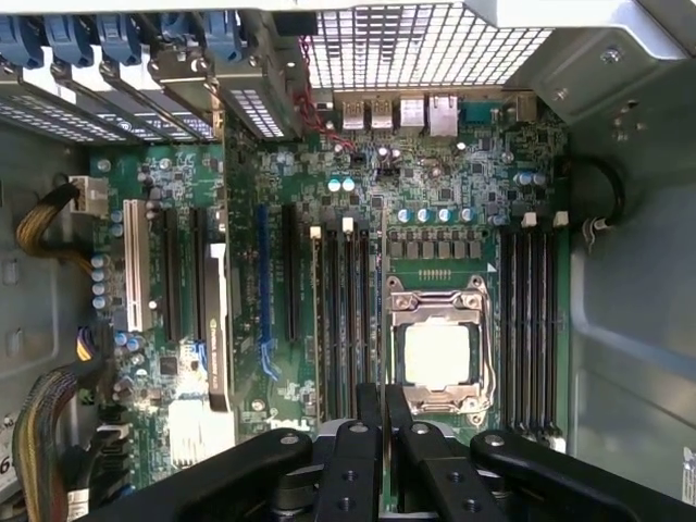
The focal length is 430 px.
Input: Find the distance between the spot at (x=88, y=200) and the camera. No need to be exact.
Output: From where the picture was taken, the spot at (x=88, y=200) is about 265 mm away.
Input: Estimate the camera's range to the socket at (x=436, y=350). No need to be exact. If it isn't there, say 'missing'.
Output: The photo places the socket at (x=436, y=350) at a depth of 283 mm.
